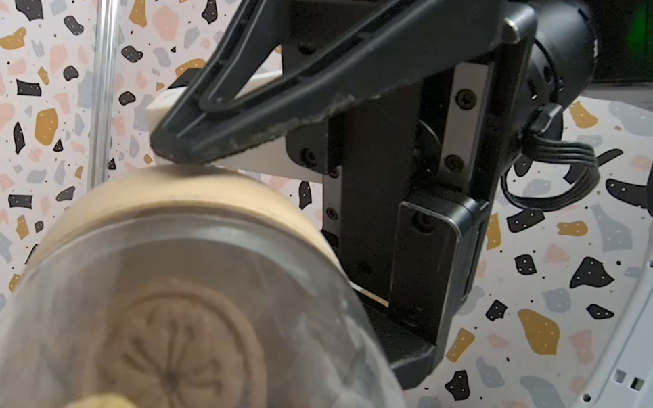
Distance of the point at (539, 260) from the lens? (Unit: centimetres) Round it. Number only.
71

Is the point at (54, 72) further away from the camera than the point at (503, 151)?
Yes.

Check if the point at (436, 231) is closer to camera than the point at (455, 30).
No.

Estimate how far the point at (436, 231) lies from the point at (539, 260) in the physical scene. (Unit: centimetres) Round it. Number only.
60

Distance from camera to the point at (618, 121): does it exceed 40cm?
Yes.

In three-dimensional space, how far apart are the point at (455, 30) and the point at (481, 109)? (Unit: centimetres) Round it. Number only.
3

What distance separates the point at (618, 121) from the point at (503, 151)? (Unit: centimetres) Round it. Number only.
60

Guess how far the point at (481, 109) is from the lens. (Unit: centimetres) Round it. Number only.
15

